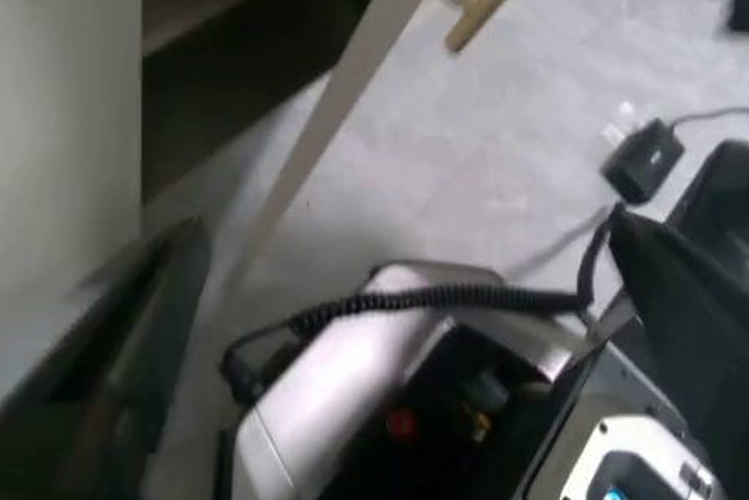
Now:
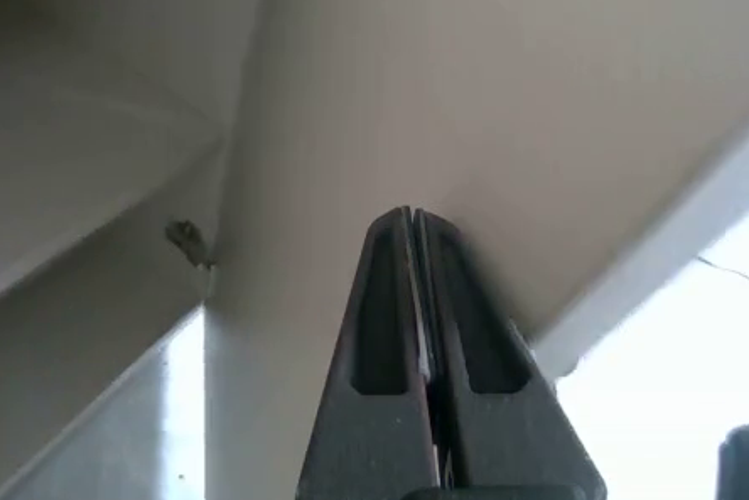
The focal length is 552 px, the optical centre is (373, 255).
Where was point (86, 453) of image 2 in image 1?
[250, 172]
